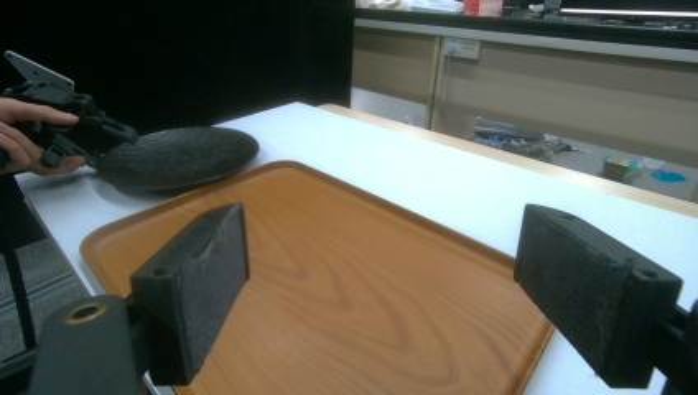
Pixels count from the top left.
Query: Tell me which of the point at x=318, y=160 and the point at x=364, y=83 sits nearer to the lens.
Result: the point at x=318, y=160
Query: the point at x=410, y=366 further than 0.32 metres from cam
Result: no
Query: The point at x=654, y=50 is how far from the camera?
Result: 1.065 metres
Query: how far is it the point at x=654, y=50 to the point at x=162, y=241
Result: 1.397 metres
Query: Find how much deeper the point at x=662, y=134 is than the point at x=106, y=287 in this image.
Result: 0.875 metres
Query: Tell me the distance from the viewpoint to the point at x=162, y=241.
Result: 0.352 metres
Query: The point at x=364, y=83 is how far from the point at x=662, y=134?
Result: 1.156 metres
